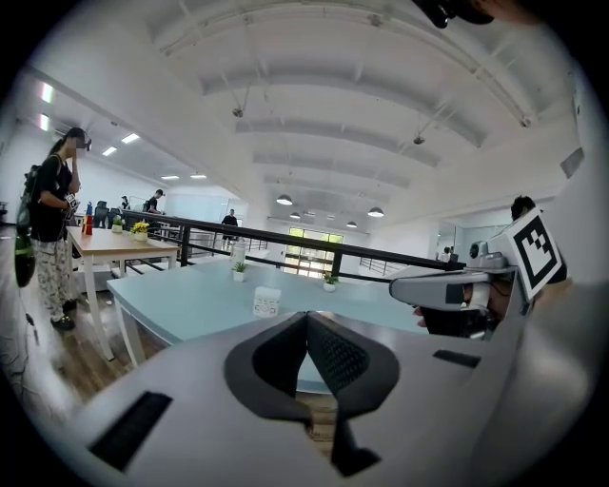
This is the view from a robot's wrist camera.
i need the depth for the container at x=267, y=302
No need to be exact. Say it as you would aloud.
thirty-seven centimetres
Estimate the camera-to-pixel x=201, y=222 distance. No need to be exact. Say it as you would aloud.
one hundred twelve centimetres
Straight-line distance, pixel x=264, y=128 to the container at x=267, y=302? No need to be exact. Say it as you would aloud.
four hundred twenty-five centimetres
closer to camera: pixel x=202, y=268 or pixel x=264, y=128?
pixel x=202, y=268
